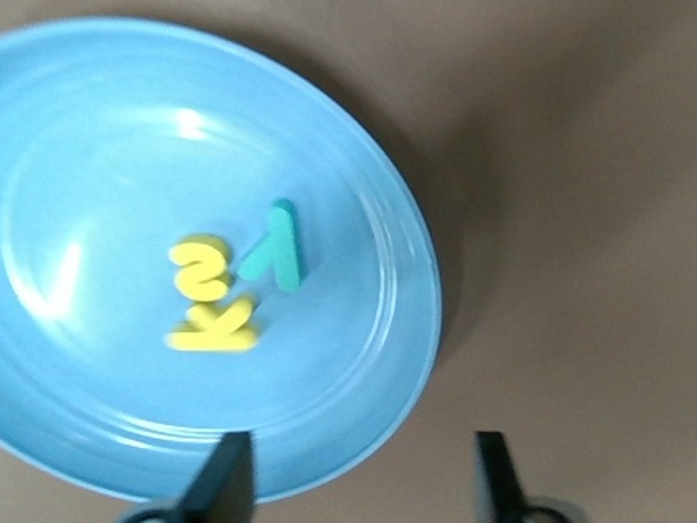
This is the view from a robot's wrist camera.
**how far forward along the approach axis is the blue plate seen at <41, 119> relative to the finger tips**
52 millimeters.

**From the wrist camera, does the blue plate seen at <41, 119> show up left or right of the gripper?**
Left.

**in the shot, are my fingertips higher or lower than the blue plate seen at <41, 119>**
Lower.

